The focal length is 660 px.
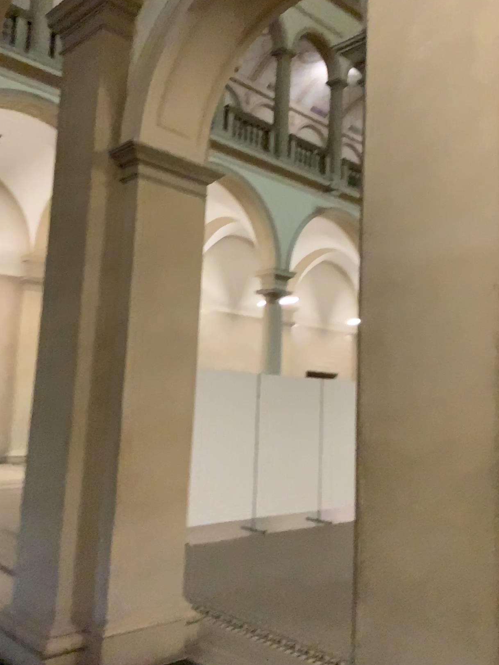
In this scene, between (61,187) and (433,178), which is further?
(61,187)

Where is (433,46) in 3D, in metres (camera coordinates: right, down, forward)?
(0.66, -1.04, 2.35)

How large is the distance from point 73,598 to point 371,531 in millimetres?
2316

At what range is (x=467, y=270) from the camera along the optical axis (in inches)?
85.9

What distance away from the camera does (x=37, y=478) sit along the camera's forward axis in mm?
3968

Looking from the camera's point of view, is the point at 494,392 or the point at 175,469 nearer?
the point at 494,392

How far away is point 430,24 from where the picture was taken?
237cm

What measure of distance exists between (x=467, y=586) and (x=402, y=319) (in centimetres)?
88

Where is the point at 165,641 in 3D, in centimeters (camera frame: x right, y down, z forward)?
(-51, 187, 405)

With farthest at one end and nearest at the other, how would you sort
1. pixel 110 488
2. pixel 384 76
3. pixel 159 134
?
pixel 159 134 > pixel 110 488 > pixel 384 76

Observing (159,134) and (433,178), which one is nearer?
(433,178)

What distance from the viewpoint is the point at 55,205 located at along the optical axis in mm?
4363

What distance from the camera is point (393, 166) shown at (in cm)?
243

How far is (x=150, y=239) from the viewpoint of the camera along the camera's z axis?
13.8ft

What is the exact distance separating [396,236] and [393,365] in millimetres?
468

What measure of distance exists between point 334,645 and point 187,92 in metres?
3.73

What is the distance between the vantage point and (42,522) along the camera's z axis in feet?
12.9

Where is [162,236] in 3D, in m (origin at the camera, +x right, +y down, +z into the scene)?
(-0.56, -0.62, 4.26)

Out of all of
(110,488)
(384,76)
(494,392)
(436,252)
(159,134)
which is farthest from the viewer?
(159,134)

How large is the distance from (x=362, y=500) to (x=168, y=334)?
2.15m

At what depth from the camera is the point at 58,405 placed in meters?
3.99

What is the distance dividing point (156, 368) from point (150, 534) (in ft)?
3.33

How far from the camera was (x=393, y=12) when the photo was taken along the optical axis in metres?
2.51
